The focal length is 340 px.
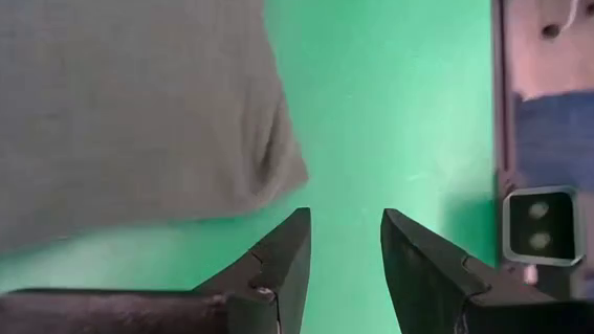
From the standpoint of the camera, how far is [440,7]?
250mm

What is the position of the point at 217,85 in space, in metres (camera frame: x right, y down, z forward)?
(-0.043, -0.044, 0.185)

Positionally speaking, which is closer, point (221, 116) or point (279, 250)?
point (279, 250)

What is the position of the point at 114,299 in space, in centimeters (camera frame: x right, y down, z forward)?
(-1.9, 1.4, 3.6)

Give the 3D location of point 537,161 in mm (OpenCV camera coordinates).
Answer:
(277, -6, 379)

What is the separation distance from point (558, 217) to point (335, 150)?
128 mm

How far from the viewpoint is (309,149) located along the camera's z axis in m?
0.197

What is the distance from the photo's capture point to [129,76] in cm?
17.1

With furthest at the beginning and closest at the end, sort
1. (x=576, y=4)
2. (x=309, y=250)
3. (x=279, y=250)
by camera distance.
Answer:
1. (x=576, y=4)
2. (x=309, y=250)
3. (x=279, y=250)

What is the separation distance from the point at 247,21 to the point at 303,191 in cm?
10.3

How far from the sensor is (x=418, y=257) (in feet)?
0.243

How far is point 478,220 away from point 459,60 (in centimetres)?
11.7

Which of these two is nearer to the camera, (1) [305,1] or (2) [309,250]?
(2) [309,250]

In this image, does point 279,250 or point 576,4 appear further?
point 576,4

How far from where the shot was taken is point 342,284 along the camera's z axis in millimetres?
189

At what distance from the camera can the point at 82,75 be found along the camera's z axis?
0.164 metres

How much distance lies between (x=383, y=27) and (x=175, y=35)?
136mm

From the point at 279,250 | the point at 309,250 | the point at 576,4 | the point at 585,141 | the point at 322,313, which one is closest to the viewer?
the point at 279,250

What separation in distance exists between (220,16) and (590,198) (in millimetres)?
226

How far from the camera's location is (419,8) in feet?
0.798

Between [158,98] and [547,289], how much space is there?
22.8 cm

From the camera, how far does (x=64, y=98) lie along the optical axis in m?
0.160

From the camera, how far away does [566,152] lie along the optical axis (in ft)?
1.223
